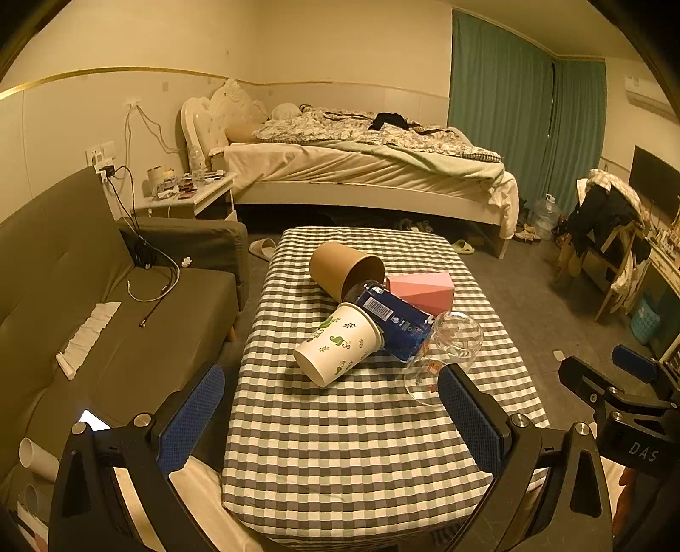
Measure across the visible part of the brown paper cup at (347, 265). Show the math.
Real size ≈ 9.7 cm
Edges: (314, 281), (373, 254)
Size in pixels = √((373 - 314)² + (281 - 254)²) = 65 px
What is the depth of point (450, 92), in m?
2.04
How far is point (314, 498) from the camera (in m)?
0.18
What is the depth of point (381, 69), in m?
1.94
